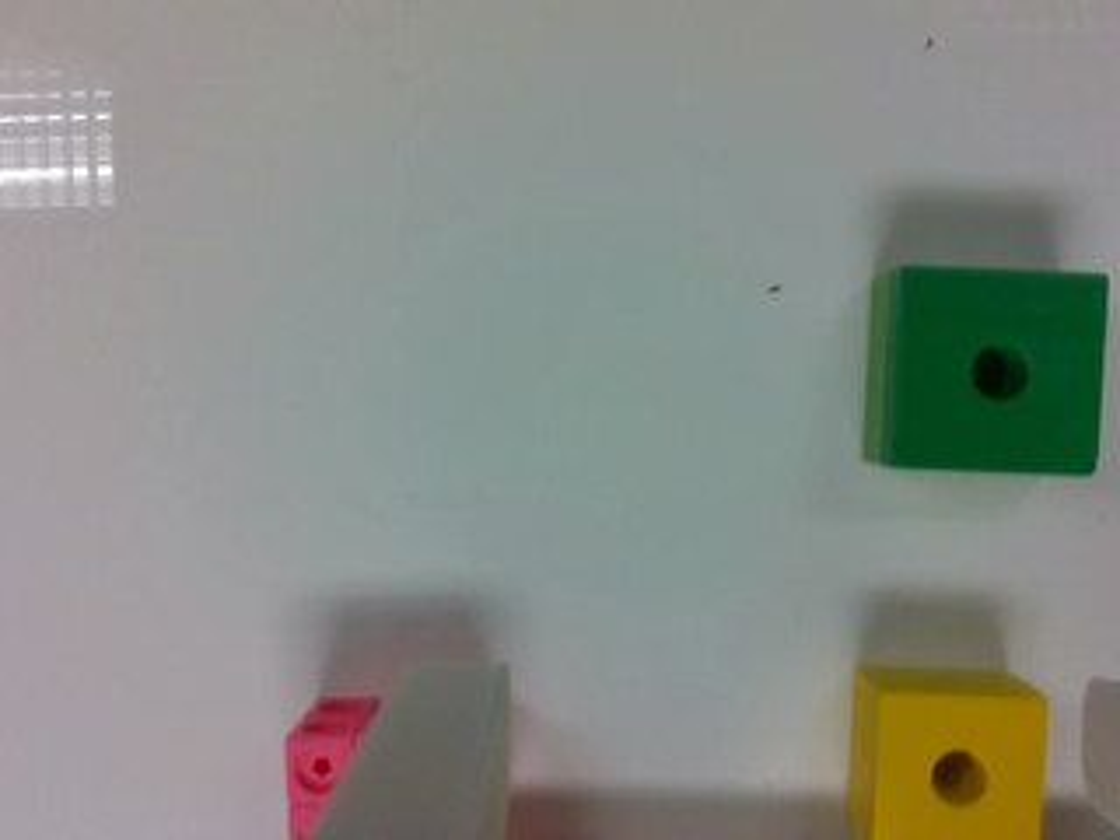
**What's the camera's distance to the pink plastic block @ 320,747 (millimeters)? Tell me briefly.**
Estimated at 307 mm.

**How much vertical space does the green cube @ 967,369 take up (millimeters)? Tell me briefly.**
It stands 28 mm high.

